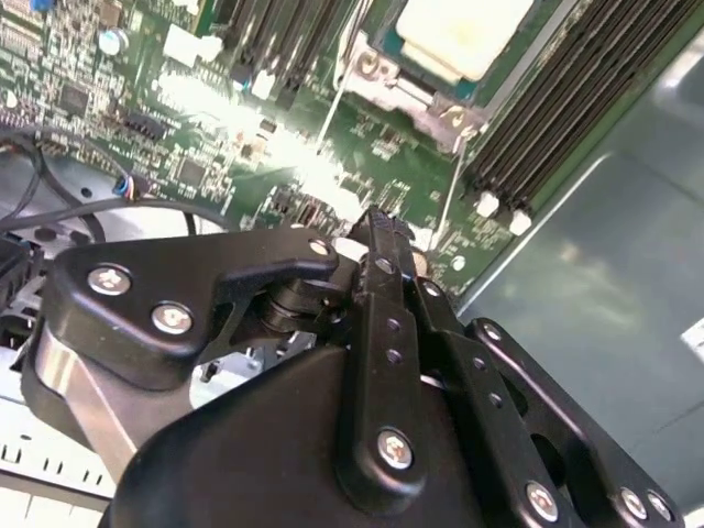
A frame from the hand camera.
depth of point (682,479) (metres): 0.12
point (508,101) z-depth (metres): 0.19
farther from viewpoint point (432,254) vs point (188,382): point (432,254)
